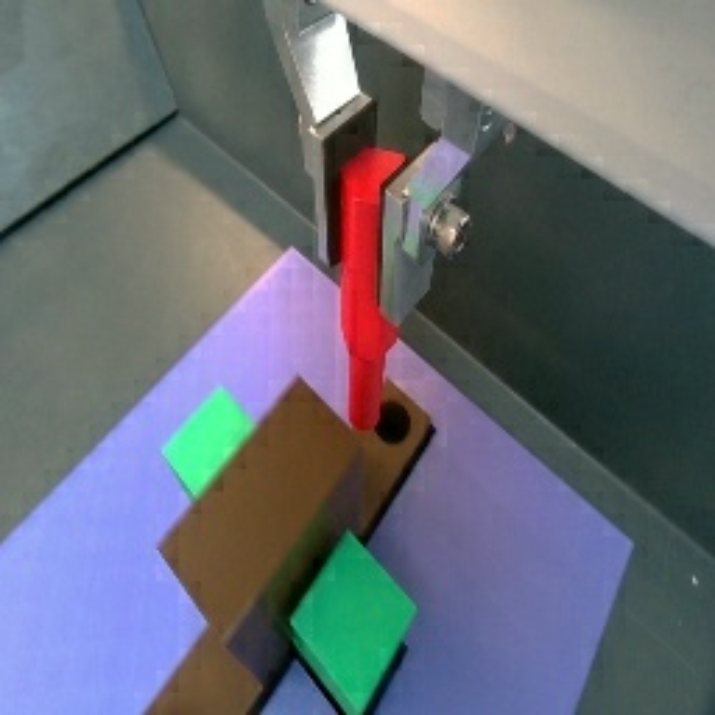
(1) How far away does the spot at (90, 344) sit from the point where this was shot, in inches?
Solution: 12.6 inches
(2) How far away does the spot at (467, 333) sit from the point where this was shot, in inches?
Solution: 12.4 inches
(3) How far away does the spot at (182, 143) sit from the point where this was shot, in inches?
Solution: 16.7 inches
